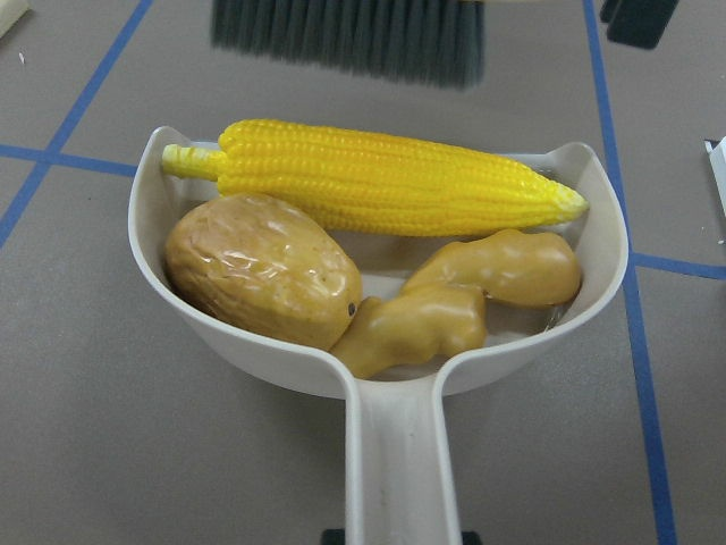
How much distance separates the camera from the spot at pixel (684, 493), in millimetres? About 272 millimetres.
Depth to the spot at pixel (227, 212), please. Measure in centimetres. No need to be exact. About 22 centimetres.
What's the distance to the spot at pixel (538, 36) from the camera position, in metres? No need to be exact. About 0.47 metres.
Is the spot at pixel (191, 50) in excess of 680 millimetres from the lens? No.
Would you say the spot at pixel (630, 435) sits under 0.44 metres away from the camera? Yes.
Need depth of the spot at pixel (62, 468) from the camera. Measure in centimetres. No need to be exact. About 25 centimetres.
